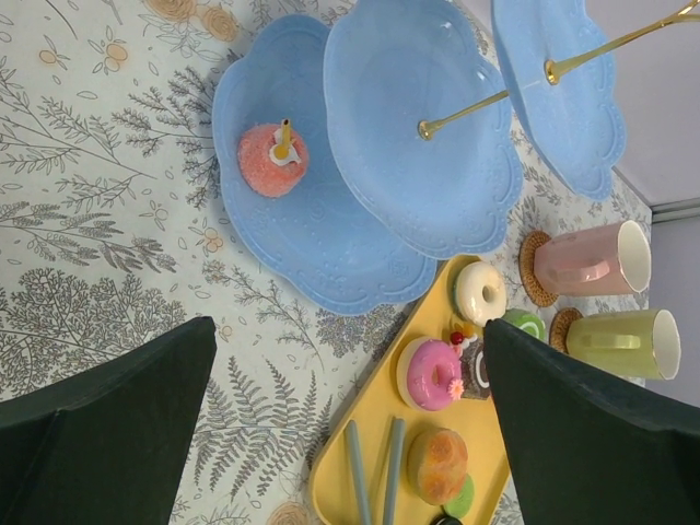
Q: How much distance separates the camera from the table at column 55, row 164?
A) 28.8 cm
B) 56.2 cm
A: A
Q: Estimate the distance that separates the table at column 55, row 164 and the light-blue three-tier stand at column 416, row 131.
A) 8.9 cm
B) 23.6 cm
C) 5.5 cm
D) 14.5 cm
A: B
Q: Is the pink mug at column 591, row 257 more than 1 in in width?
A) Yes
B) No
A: A
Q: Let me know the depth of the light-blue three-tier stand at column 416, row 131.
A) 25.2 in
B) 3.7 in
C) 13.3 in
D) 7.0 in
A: C
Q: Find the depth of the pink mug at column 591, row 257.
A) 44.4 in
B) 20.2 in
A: B
